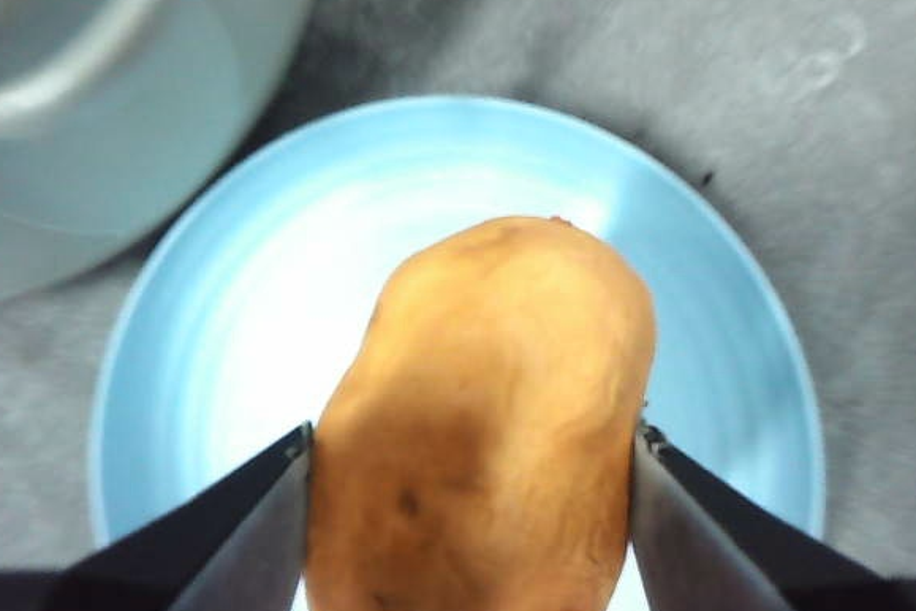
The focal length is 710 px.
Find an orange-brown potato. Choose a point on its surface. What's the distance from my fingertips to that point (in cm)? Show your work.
Where the fingertips would meet: pixel (470, 441), depth ~ 13.4 cm
Orange-brown potato: pixel (481, 431), depth ~ 10.9 cm
Ahead = object depth - fingertip depth = 10.9 - 13.4 = -2.5 cm
Right of the fingertips ~ 0.2 cm
Down from the fingertips ~ -0.6 cm
Straight-line distance = sqrt(ahead**2 + right**2 + down**2) = sqrt((-2.5)**2 + 0.2**2 + (-0.6)**2) = 2.6 cm
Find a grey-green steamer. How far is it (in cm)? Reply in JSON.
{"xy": [78, 102], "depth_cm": 11.5}
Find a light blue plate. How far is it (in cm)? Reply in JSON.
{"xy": [236, 307], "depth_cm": 22.8}
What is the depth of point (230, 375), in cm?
23.0
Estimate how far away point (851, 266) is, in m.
0.205
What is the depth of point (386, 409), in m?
0.113
